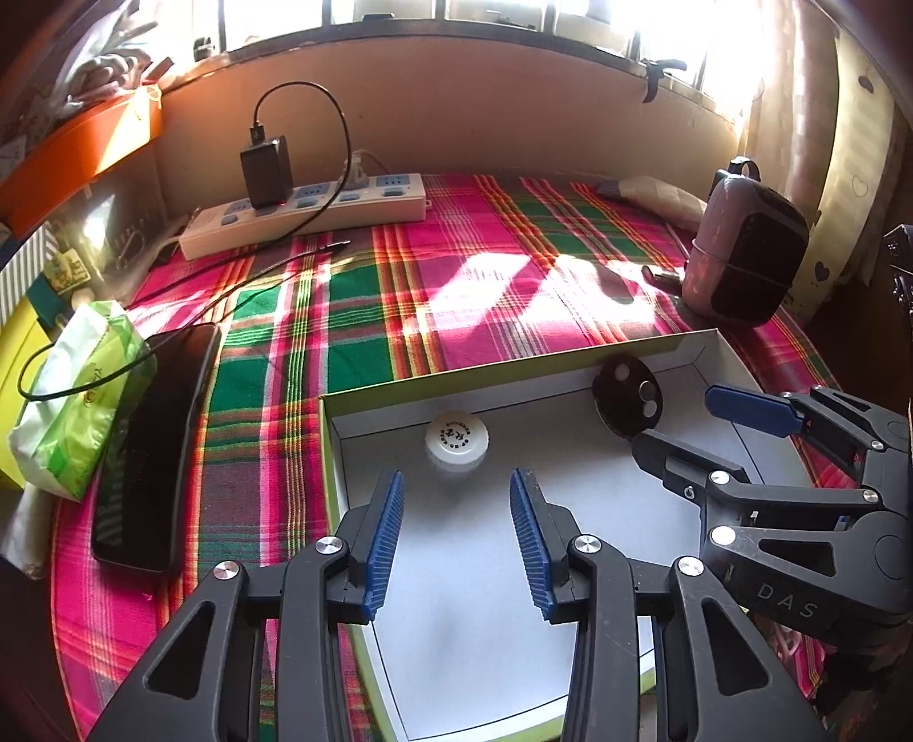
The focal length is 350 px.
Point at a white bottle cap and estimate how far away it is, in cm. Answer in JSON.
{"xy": [455, 436], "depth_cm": 14.8}
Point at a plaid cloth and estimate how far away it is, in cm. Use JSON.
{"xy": [512, 269], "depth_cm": 25.8}
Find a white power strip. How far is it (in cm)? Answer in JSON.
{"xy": [391, 199], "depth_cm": 28.1}
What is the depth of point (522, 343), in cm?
21.1
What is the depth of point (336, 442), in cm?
15.1
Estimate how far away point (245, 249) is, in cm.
27.2
